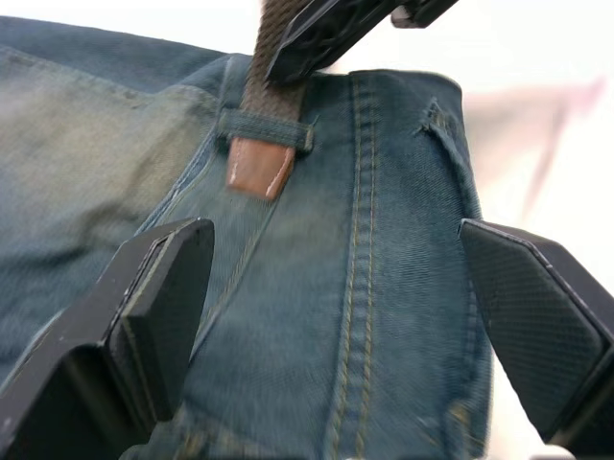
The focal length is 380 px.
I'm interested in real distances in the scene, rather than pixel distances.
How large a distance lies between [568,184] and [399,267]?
11.9 centimetres

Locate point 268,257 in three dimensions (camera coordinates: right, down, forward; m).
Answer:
(-0.016, 0.012, 0.162)

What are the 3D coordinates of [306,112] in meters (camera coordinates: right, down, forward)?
(0.000, -0.060, 0.195)

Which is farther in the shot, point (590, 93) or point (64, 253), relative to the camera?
point (590, 93)

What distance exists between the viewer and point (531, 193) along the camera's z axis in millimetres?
197

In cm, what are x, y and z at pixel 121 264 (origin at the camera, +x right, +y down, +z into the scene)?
(-3.4, 0.7, 6.9)

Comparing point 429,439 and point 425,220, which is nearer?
point 429,439

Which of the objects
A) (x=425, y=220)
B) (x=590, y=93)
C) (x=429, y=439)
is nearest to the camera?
(x=429, y=439)

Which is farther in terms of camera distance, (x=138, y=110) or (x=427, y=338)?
(x=138, y=110)

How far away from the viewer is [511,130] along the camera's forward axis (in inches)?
9.00

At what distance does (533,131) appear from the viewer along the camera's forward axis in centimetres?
22.8

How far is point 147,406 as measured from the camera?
0.07 metres

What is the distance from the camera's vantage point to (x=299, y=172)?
184 mm

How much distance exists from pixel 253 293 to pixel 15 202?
11.7 cm

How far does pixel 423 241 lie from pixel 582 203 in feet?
0.32

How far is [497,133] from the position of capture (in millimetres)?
228

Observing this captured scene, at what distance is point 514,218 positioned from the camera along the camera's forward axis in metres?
0.18

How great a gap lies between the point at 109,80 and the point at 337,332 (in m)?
0.18

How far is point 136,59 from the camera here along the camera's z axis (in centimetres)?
21.5

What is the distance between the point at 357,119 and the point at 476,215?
75 millimetres

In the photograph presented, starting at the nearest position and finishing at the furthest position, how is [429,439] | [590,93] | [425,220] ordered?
[429,439]
[425,220]
[590,93]

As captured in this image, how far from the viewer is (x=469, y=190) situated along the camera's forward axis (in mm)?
168

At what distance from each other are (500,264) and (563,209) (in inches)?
5.50
